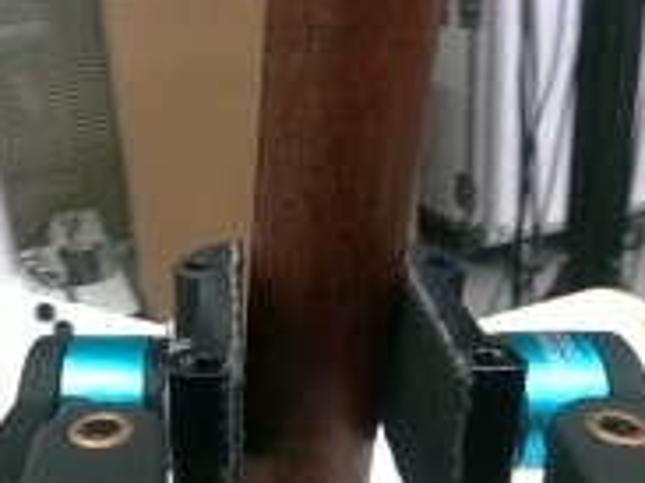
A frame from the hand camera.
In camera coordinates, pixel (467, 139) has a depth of 2.33 meters.
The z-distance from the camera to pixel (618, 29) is 1.37 meters.
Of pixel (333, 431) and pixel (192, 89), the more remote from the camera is pixel (192, 89).
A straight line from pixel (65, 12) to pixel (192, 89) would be 0.84 meters long.
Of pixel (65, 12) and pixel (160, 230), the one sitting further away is pixel (65, 12).
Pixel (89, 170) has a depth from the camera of 2.59 meters.
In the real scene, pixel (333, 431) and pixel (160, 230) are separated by 1.93 meters, point to point.
